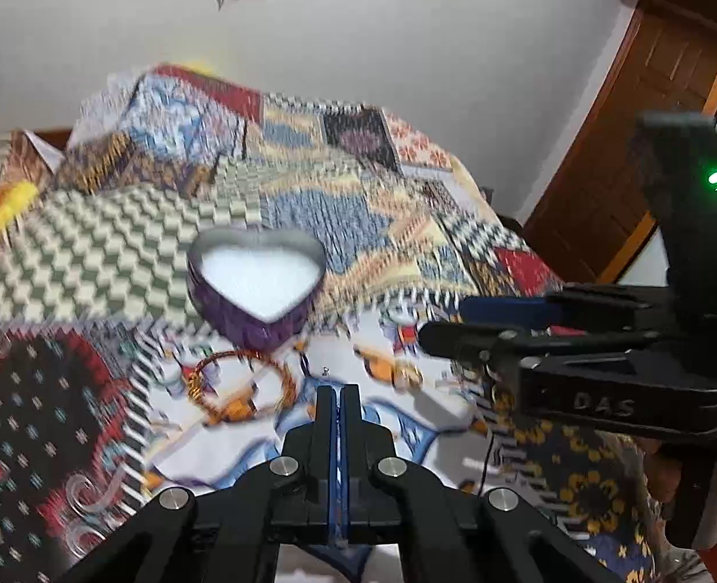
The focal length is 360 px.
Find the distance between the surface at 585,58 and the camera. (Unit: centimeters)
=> Around 145.2 centimeters.
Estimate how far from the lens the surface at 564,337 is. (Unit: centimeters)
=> Around 11.5 centimeters.
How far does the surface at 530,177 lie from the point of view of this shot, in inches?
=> Around 80.5 inches.
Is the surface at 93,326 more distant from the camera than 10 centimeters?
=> Yes.
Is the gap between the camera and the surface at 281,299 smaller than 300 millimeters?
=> Yes.
